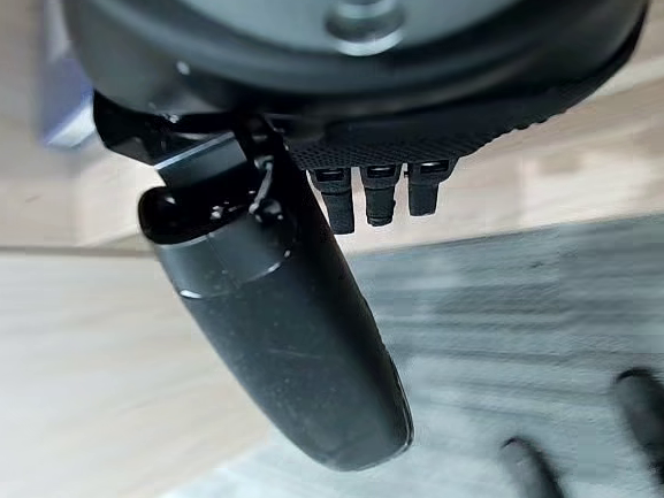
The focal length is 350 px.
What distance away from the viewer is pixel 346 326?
70mm

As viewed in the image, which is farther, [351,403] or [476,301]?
[476,301]

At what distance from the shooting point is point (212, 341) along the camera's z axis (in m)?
0.069

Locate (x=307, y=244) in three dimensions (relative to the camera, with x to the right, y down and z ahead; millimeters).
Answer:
(-4, -1, 63)

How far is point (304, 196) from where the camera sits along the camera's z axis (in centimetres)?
6.4

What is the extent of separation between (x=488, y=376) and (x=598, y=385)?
0.497 feet

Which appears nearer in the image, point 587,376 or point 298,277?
point 298,277

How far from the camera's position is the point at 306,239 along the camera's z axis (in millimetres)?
63

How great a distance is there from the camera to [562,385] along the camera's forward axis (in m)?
0.528

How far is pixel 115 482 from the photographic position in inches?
19.82

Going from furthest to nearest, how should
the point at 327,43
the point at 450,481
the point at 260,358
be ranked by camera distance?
the point at 450,481 → the point at 260,358 → the point at 327,43

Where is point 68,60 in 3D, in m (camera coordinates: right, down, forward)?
(-0.297, -0.212, 0.401)

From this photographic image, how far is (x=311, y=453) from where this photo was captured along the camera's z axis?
0.280 ft

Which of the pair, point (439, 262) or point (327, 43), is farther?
point (439, 262)

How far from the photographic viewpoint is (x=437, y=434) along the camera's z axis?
2.072ft

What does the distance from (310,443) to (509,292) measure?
0.582 meters

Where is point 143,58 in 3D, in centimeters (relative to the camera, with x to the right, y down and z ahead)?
(-2.5, -2.6, 4.8)

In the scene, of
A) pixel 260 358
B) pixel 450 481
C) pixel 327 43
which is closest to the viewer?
pixel 327 43

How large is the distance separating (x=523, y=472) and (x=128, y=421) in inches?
24.00

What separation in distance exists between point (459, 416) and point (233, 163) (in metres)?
0.678

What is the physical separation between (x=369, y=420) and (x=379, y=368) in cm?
1.2

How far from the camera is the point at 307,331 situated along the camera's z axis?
6.6 centimetres
